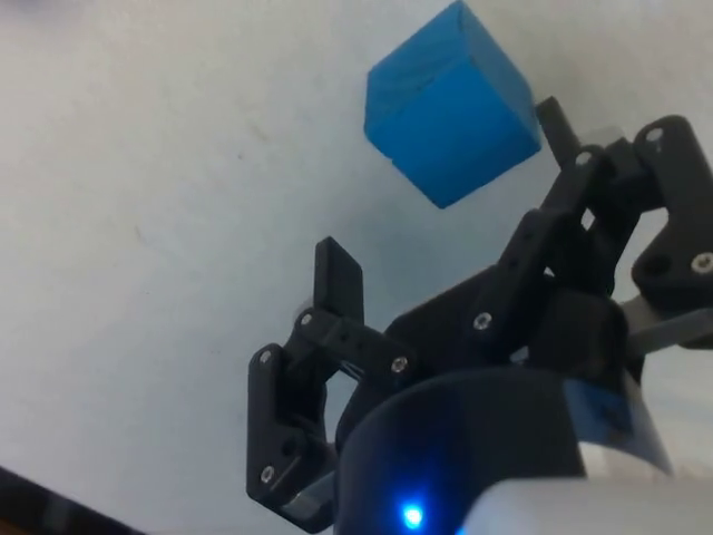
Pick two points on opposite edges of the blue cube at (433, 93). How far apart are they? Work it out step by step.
Real size ≈ 6.8 cm
Edge pixels: (397, 47), (499, 176)
Size in the image = √((499 - 397)² + (176 - 47)²) = 164 px
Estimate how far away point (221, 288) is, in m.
0.395
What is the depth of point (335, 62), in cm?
29.2
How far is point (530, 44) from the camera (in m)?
0.283
